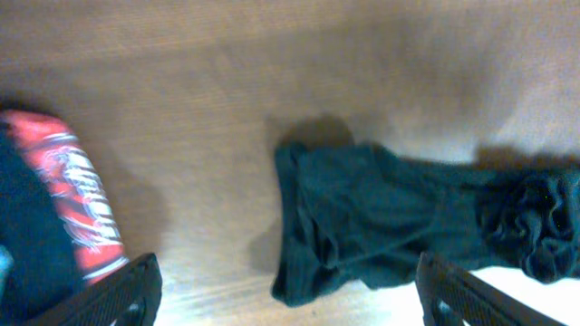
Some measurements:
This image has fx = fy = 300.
Advance the TCP 20 cm along its approach direction: would it remain short of the cloth @ (377, 208)?
no
gripper to the cloth @ (377, 208): go left or go right?
right
